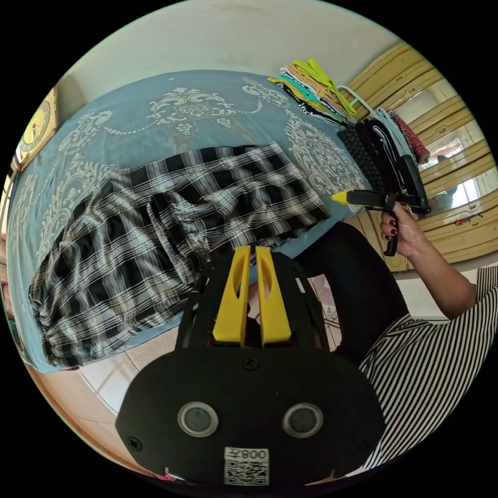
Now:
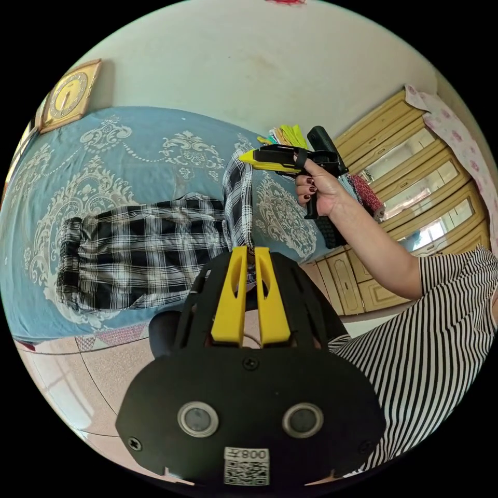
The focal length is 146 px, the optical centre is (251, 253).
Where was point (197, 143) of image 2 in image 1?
[195, 95]
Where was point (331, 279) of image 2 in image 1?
[373, 233]
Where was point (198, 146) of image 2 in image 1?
[196, 97]
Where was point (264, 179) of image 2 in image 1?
[290, 119]
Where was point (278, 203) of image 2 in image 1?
[314, 145]
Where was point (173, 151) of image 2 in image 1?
[164, 111]
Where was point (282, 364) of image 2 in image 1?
on the gripper
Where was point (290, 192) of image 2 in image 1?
[324, 132]
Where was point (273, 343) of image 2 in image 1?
on the gripper
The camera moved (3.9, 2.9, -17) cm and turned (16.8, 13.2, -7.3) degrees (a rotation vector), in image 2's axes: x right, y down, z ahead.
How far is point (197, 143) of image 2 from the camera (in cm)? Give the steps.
Match in image 1: (195, 95)
Lens distortion: too large to triangulate
Estimated depth ≈ 74.5 cm
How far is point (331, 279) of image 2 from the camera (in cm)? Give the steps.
Match in image 1: (373, 233)
Lens distortion: too large to triangulate
Estimated depth ≈ 240.6 cm
